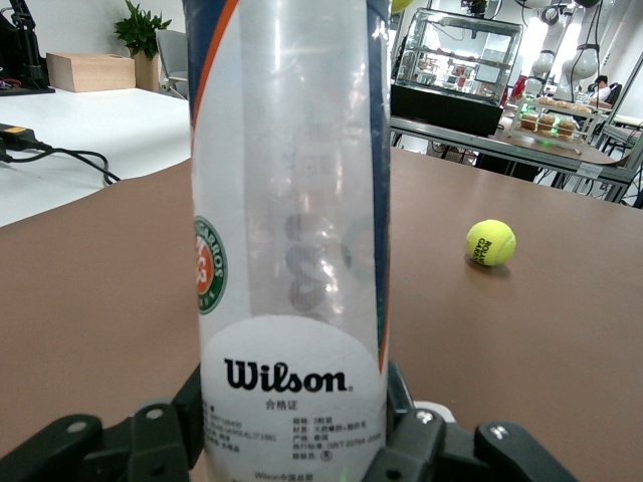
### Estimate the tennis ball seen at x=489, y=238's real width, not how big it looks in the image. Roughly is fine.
I'd say 7 centimetres.

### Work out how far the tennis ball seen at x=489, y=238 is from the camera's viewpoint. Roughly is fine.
The camera is 55 centimetres from the tennis ball seen at x=489, y=238.

